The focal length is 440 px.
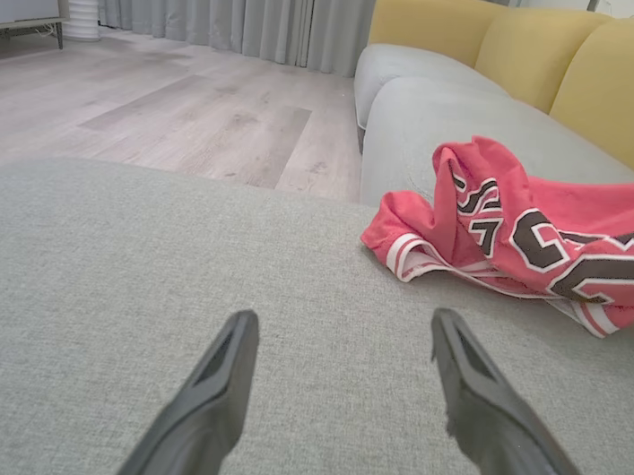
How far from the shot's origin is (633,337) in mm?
280

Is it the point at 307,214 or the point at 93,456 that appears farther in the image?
the point at 307,214

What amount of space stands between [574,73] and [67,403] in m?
1.684

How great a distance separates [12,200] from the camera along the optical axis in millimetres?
350

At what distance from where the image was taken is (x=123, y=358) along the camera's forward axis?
0.212 metres

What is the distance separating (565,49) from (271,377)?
1.749 metres

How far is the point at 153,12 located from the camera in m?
3.576

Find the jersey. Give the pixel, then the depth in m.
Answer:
(576,242), 0.272 m

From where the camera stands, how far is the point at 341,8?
342.4cm

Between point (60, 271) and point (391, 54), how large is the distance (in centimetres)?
212.6

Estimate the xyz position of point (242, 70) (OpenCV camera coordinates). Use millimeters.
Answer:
(-477, -1081, 3013)

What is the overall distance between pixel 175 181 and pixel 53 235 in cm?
14.1

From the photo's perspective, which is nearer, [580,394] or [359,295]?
[580,394]

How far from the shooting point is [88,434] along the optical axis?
0.580 feet

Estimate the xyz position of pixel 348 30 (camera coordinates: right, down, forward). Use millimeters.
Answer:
(246, -1565, 3484)

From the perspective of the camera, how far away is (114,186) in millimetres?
391

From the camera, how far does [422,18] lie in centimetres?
266.4

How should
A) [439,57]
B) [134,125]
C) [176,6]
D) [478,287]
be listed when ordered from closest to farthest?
[478,287]
[134,125]
[439,57]
[176,6]
